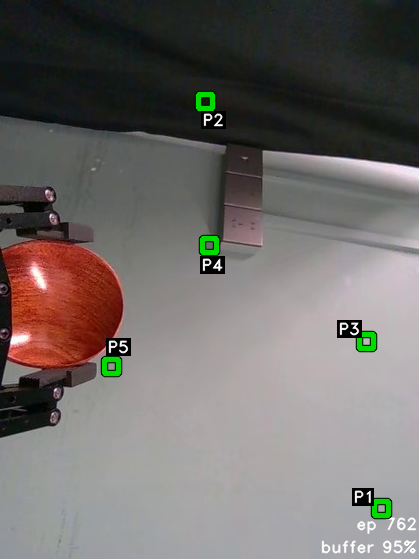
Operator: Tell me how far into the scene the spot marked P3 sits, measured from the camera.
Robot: around 0.705 meters
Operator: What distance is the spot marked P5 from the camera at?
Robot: around 0.614 meters
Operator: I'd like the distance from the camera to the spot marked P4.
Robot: around 0.732 meters
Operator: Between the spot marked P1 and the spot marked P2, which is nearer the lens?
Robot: the spot marked P1
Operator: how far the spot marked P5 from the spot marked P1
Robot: around 0.538 meters
